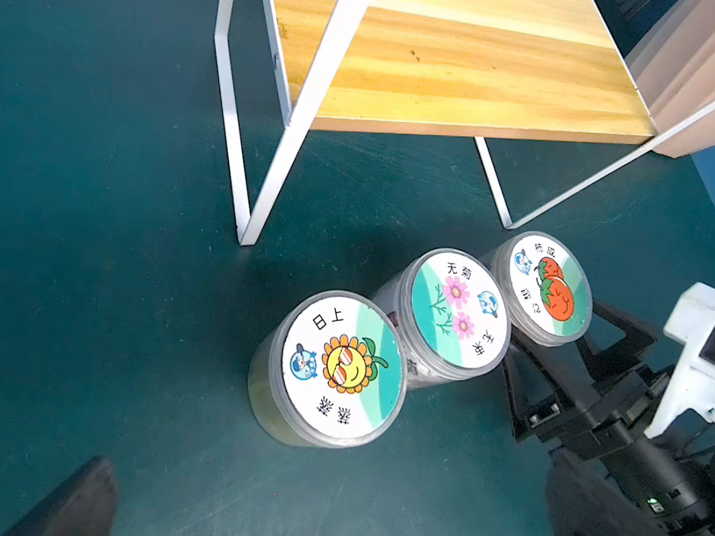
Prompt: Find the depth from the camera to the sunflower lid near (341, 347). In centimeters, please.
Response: The sunflower lid near (341, 347) sits about 24.8 cm away.

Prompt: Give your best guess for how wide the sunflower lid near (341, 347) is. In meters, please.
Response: About 0.073 m.

